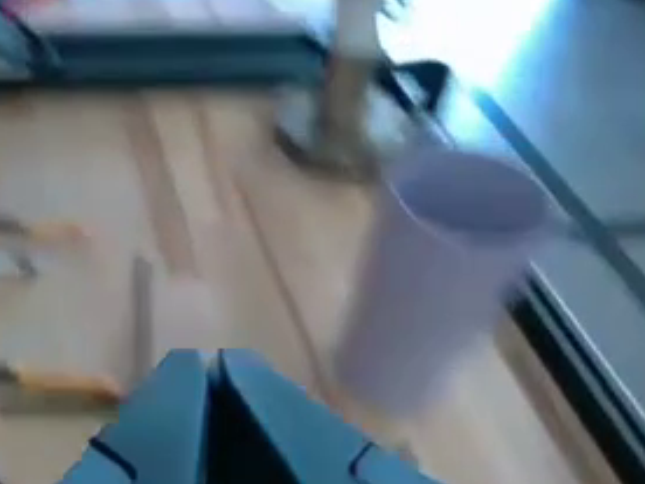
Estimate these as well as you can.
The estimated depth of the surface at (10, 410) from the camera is 0.360 m.
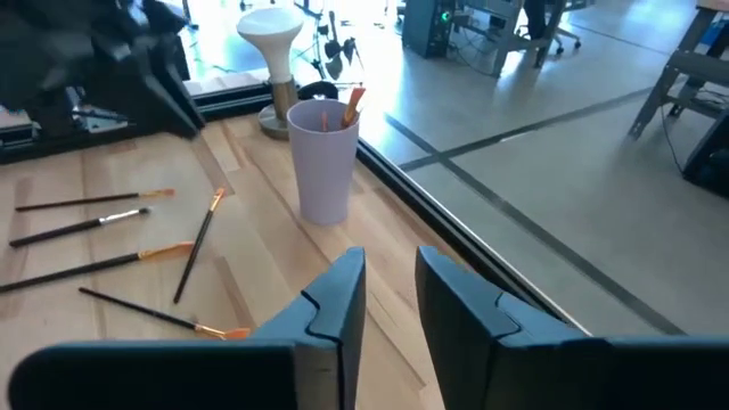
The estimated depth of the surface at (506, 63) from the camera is 3.438 m.
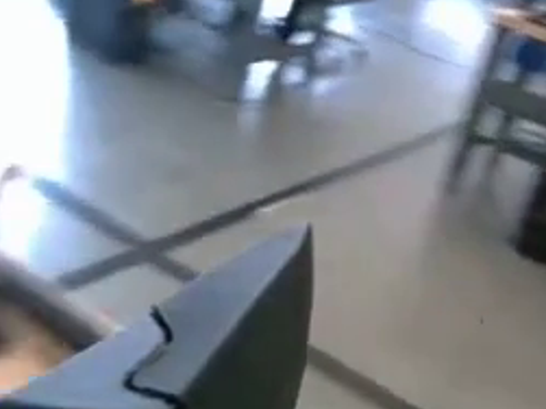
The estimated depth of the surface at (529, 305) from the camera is 2.361 m.
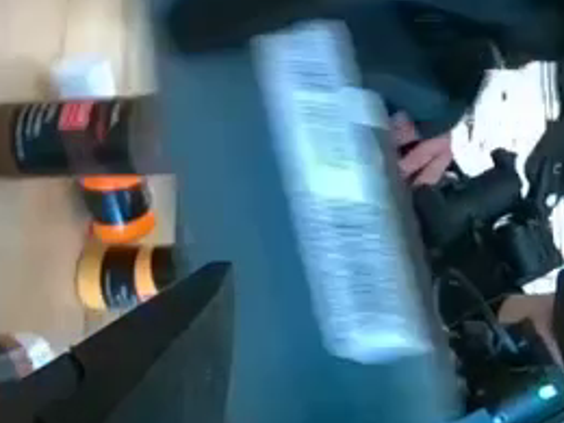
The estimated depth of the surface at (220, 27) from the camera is 0.150 m.
